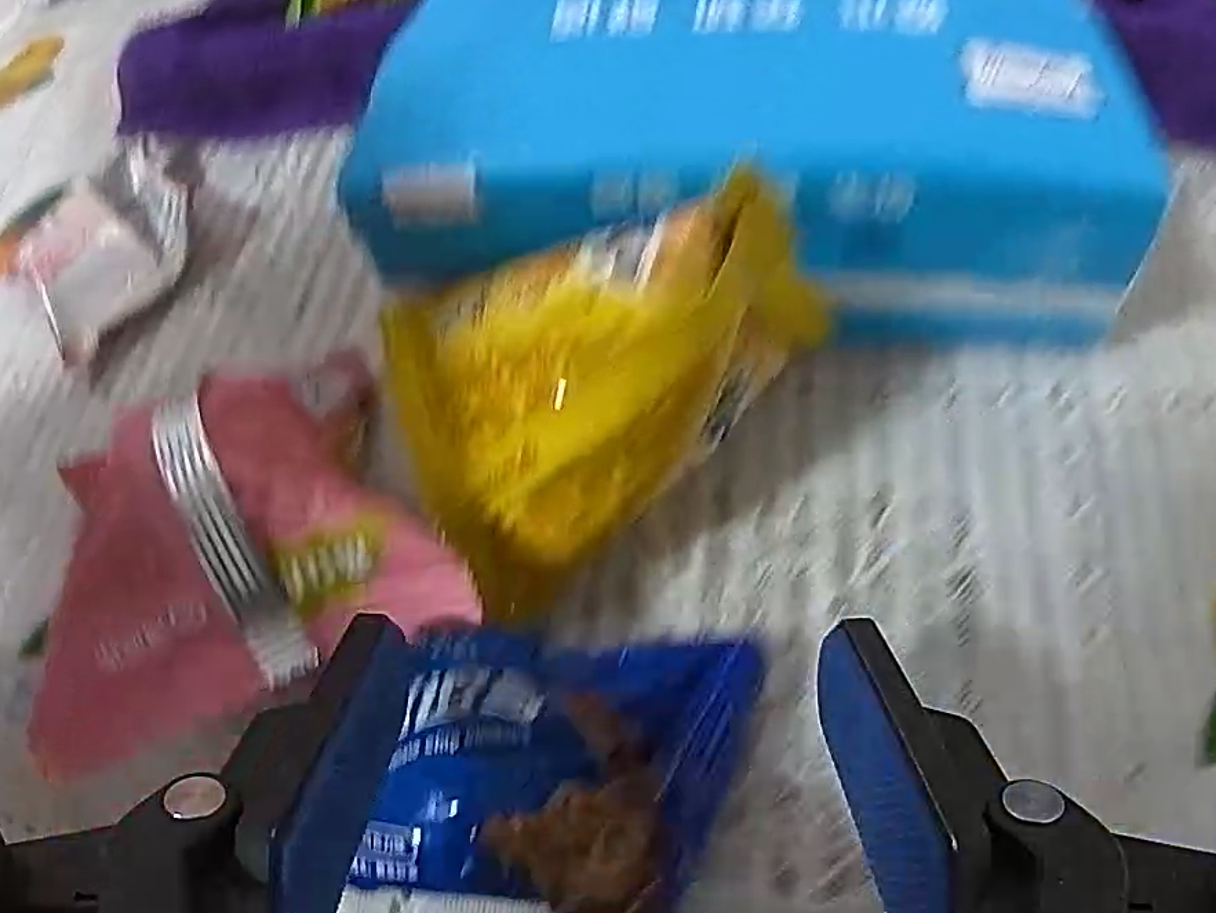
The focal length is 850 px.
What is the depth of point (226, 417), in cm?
12.7
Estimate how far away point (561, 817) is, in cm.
11.7
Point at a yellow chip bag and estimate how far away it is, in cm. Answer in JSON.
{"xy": [563, 382], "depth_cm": 13.3}
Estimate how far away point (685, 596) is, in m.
0.153
